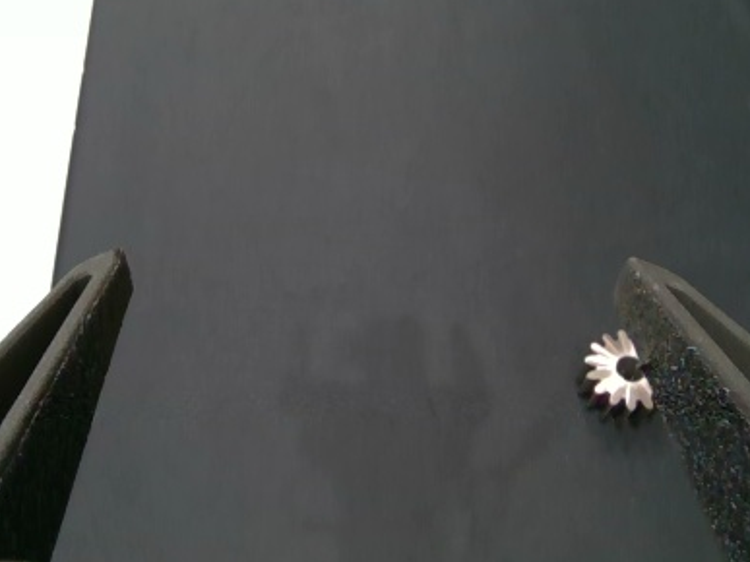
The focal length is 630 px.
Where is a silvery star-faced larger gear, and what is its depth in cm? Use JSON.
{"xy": [617, 373], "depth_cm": 37.0}
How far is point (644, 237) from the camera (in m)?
0.442
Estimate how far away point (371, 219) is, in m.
0.489
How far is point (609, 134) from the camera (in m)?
0.489
